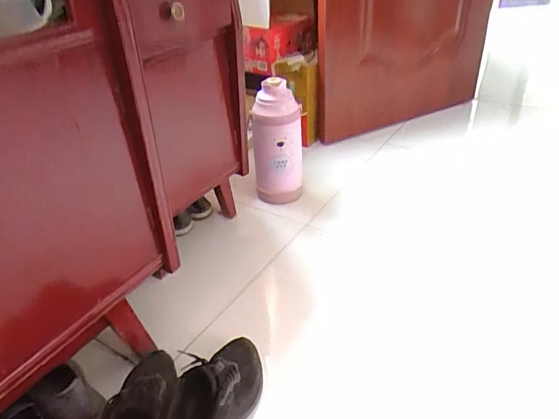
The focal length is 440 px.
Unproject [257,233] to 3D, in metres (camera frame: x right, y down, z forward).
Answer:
(-0.073, 0.081, 1.490)

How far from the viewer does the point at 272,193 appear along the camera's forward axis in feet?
4.618

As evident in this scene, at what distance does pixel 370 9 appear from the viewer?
1.361 m

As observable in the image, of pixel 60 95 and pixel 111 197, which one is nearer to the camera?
pixel 60 95

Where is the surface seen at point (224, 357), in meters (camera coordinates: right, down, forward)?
(-0.112, 0.302, 0.904)

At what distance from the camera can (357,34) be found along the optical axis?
1418 mm

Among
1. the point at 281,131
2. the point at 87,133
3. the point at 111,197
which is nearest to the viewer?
the point at 87,133

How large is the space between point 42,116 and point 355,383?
146.5 centimetres

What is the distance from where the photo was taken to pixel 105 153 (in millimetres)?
815

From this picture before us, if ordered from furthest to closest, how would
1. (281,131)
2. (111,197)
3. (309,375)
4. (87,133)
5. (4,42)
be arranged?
(309,375) → (281,131) → (111,197) → (87,133) → (4,42)

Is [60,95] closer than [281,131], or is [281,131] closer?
[60,95]

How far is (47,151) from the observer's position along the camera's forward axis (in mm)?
831

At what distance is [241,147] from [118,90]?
0.393 m

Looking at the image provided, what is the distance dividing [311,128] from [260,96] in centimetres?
40.8

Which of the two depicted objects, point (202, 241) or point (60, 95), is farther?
point (202, 241)

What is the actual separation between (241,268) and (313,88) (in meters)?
0.673

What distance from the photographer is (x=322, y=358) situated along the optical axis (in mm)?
1706

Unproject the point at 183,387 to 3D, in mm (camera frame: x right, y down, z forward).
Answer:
(-180, 335, 834)

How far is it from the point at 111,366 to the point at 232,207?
1.813 feet

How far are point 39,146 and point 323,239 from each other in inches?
34.90

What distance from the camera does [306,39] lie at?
144.6 centimetres

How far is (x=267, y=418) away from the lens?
1.692 meters

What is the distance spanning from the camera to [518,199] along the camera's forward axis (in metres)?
1.862
